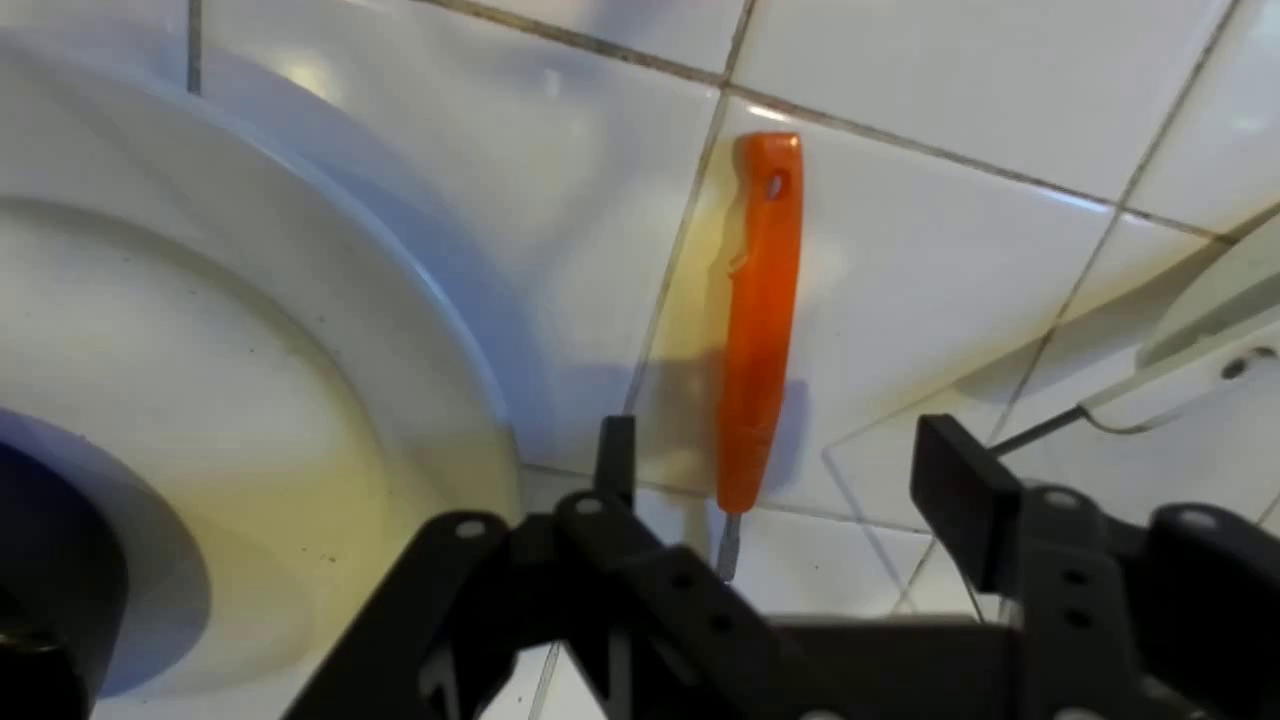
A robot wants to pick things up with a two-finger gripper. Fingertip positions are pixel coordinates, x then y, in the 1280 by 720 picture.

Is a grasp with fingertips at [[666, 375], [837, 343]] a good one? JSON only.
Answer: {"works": true}

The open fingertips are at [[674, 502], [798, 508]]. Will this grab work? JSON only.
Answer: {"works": false, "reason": "off_balance"}

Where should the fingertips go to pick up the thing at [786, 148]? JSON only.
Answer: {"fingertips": [[681, 343], [823, 339]]}

